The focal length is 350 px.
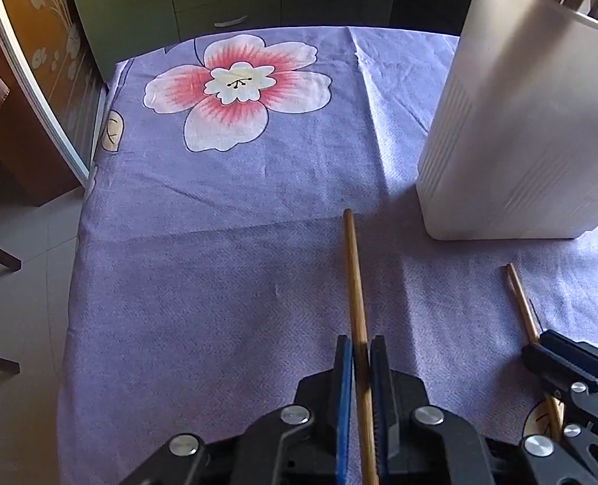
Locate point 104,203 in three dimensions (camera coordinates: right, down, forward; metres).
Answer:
(-0.143, -0.029, 0.228)

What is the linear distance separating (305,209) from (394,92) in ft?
0.469

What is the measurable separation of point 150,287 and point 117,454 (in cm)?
10.0

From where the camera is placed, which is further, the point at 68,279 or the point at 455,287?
the point at 68,279

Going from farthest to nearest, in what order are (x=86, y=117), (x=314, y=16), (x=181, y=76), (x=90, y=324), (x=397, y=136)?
(x=314, y=16)
(x=86, y=117)
(x=181, y=76)
(x=397, y=136)
(x=90, y=324)

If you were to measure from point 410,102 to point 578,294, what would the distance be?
0.656 ft

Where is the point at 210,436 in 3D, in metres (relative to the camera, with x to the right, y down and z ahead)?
(-0.049, 0.097, 0.156)

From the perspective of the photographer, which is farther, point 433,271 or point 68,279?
point 68,279

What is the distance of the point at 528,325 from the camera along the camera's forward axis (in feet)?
0.564

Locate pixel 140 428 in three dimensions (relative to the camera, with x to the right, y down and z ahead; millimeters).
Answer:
(-90, 97, 158)

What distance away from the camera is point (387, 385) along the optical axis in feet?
0.283

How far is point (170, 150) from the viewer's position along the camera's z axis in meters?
0.249

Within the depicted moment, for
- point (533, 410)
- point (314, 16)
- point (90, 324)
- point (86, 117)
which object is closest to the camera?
point (533, 410)

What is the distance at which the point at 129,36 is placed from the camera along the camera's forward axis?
1.216m

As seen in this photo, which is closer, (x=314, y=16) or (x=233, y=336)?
(x=233, y=336)

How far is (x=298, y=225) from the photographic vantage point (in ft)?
0.695

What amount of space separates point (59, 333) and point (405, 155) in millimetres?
1131

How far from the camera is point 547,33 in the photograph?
7.4cm

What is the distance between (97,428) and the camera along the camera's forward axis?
156 millimetres

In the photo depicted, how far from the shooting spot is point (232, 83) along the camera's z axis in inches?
11.24

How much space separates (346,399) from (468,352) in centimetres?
11.9

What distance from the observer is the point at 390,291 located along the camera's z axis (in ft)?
0.622

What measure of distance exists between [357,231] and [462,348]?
92 mm
